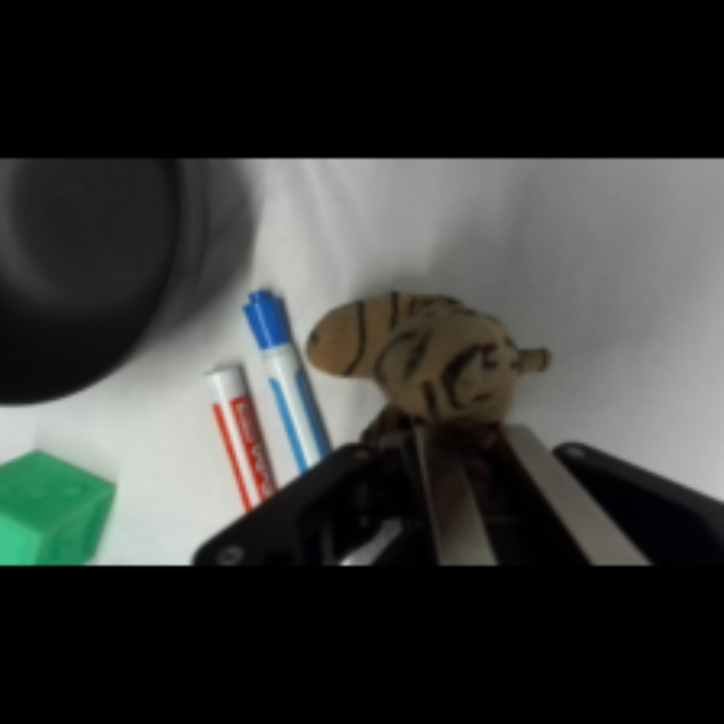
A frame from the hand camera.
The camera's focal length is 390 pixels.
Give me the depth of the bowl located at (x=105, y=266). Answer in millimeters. ~205 mm
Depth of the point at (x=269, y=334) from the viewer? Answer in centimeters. ~19.2 cm
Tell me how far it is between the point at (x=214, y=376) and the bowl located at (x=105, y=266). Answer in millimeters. ~83 mm
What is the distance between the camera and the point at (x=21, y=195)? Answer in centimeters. ~20.3 cm
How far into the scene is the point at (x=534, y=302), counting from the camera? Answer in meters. ~0.190 m
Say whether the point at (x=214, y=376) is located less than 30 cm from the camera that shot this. yes
